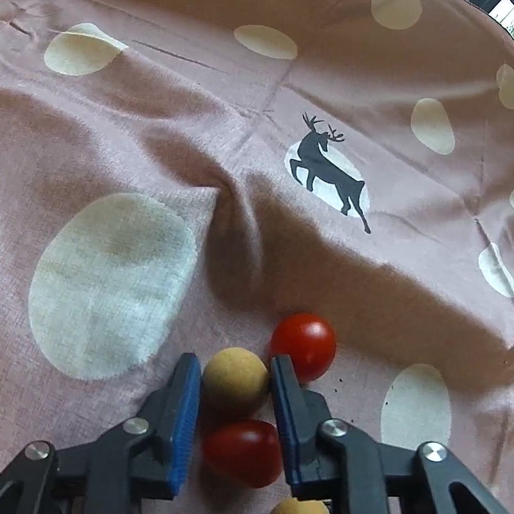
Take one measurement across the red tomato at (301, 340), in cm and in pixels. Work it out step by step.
True size: about 2.8 cm
Edges: (279, 321), (329, 366)
Apparent size = sqrt((329 - 279)^2 + (366 - 321)^2) = 67 px
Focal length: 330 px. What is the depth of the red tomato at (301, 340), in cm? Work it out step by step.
Depth = focal length * true size / apparent size = 330 * 2.8 / 67 = 13.8 cm
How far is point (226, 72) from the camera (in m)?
0.22
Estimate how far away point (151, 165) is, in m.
0.14
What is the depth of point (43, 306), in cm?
10.6
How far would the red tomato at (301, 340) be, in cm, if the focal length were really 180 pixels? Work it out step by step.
Depth = focal length * true size / apparent size = 180 * 2.8 / 67 = 7.5 cm
